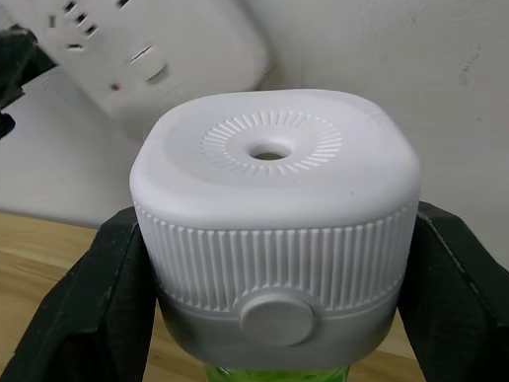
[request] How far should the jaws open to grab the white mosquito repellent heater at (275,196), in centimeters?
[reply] It measures about 4.9 centimeters.
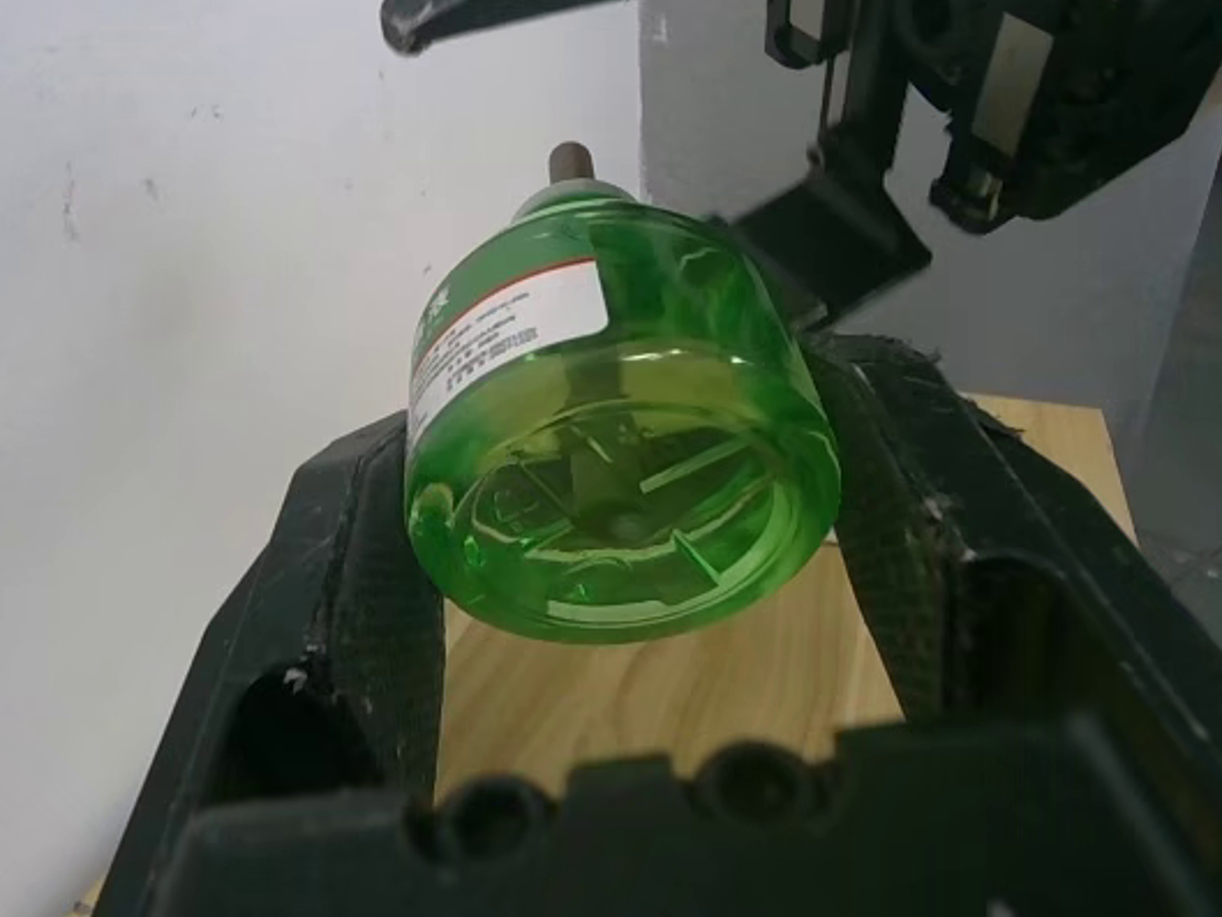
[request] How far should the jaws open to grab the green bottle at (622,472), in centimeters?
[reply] It measures about 3.8 centimeters.
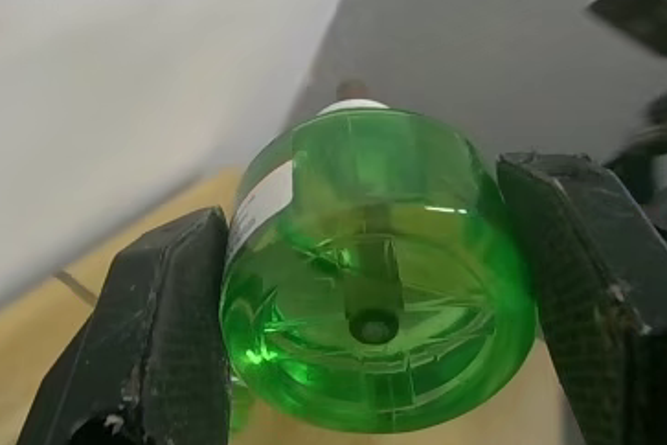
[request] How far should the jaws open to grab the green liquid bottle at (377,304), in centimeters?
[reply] It measures about 3.9 centimeters.
